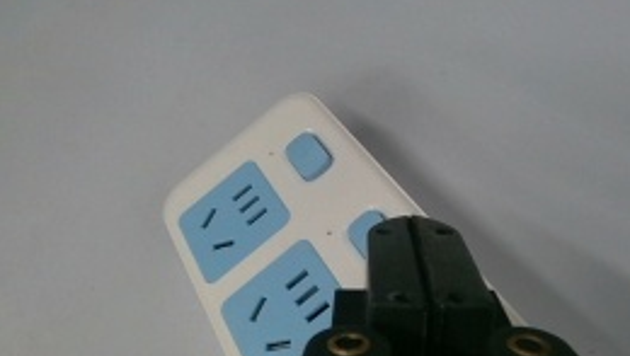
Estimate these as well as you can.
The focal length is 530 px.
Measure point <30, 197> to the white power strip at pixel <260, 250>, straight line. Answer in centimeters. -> Close to 18.5 cm.
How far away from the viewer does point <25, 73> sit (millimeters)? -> Somewhere near 367 mm.
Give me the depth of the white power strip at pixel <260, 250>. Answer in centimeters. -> Around 16.3 cm.
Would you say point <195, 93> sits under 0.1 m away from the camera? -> No.
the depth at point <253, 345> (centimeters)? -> 14.7 cm.
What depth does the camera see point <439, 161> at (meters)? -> I'd estimate 0.187 m.
